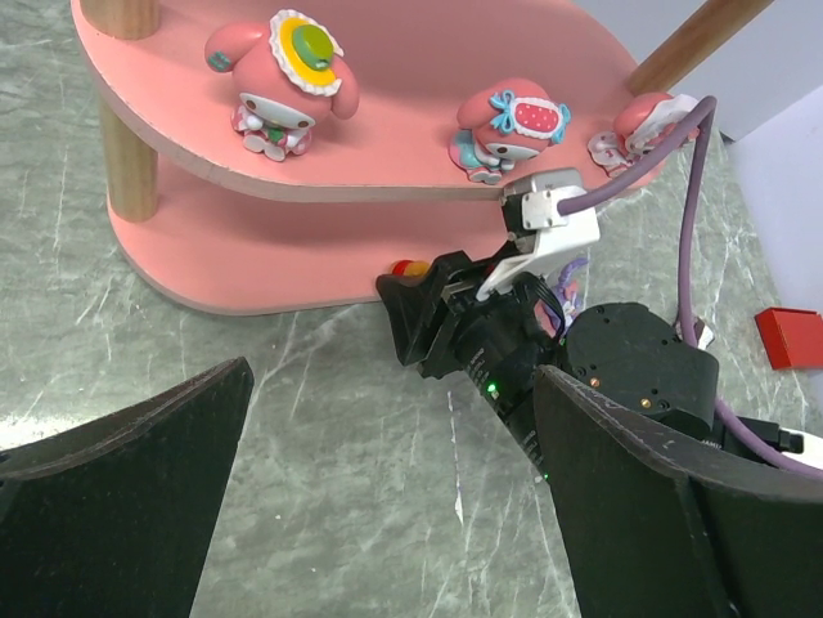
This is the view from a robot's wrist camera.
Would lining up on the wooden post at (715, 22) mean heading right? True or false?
true
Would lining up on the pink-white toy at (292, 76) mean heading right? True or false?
false
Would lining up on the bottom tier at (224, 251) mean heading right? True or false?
false
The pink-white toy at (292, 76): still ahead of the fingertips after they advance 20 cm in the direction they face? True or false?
false
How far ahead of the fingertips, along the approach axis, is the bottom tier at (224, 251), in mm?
~192 mm
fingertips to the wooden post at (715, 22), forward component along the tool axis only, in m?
~0.285 m
